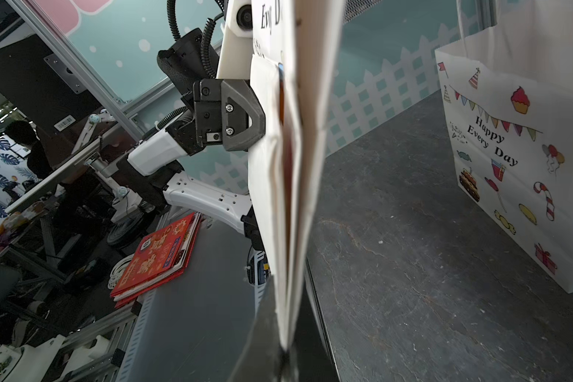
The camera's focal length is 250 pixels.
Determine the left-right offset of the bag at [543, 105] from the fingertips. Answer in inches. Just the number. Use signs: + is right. 9.3
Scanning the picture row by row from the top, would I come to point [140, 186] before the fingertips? yes
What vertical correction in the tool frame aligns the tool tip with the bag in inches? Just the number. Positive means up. 1.0
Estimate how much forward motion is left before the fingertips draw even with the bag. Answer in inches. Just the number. 6.3
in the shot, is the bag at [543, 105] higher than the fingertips yes
